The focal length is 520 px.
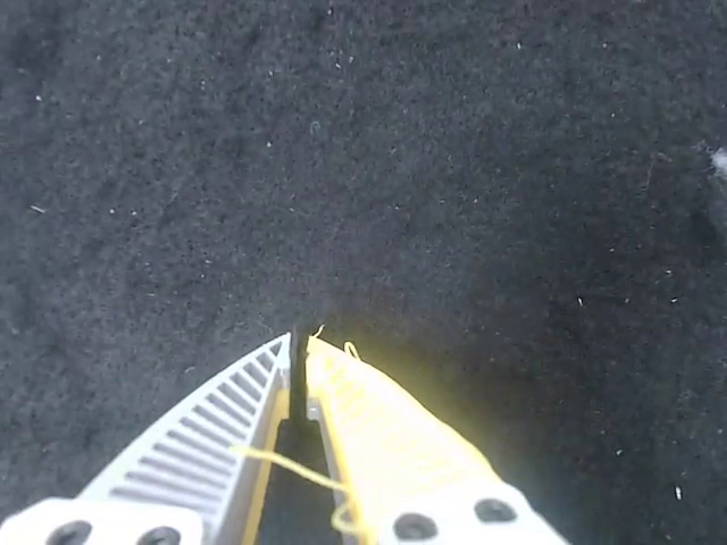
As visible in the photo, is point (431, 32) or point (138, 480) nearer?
point (138, 480)

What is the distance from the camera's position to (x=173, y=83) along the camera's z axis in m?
0.138

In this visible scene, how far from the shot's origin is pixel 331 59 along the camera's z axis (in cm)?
14.1

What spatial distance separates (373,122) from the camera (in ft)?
0.461

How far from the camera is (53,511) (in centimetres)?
7.0

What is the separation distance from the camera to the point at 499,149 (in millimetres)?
143

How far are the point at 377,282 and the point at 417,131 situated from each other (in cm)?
4.3

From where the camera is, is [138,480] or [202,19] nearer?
[138,480]

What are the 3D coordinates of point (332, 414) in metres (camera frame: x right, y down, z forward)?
(-0.004, 0.028, 0.099)

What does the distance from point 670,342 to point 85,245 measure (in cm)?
15.9

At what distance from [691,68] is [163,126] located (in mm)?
149

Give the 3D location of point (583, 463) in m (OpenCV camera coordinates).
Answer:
(0.063, 0.054, 0.141)

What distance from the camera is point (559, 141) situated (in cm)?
14.4

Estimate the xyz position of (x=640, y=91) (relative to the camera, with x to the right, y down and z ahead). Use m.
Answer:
(0.082, -0.049, 0.146)

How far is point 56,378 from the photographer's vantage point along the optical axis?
13.1 centimetres

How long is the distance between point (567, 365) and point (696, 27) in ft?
0.342

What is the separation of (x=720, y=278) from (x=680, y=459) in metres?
0.052

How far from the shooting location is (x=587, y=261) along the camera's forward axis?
5.61 inches

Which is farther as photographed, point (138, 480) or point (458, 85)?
point (458, 85)

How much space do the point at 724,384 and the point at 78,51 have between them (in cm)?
19.8

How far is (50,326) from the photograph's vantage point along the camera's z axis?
0.132m
